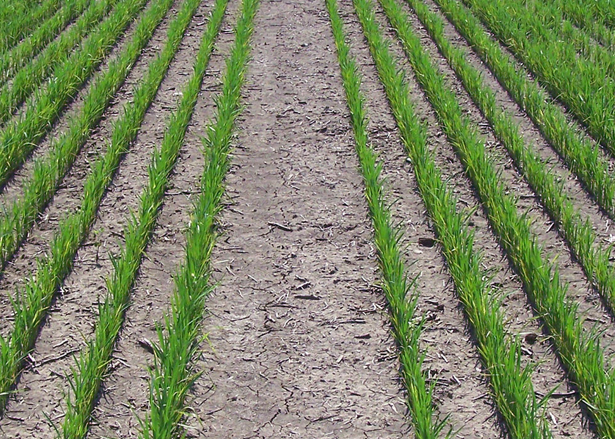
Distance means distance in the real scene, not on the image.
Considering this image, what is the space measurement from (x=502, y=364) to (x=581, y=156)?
8.22 feet

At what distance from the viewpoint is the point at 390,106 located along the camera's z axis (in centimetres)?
709

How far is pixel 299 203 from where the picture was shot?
534 centimetres

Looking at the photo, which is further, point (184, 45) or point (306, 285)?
point (184, 45)

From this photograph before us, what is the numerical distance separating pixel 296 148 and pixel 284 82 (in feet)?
5.78

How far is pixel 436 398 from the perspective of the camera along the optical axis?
3.41 m

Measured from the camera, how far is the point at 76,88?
24.2ft

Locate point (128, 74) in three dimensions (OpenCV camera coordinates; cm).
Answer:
(-169, -137, 798)

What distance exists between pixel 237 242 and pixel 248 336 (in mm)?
1013

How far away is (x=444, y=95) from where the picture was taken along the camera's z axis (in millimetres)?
6867

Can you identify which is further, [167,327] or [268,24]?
[268,24]

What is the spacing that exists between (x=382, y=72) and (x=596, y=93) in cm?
191

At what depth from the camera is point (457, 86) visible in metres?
7.48

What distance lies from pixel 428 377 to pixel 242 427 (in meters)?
0.82

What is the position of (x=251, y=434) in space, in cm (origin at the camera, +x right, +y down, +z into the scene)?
(-21, 83, 324)

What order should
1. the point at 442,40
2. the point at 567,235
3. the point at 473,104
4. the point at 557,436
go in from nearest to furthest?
the point at 557,436
the point at 567,235
the point at 473,104
the point at 442,40

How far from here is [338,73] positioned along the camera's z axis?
811 cm

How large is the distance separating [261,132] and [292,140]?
291 mm

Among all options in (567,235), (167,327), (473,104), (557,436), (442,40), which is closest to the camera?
(557,436)

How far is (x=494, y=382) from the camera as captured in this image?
340 centimetres

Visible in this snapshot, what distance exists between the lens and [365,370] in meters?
3.63

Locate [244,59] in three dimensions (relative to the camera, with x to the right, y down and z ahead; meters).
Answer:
(-0.61, -1.58, 8.29)

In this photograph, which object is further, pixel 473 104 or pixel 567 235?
pixel 473 104
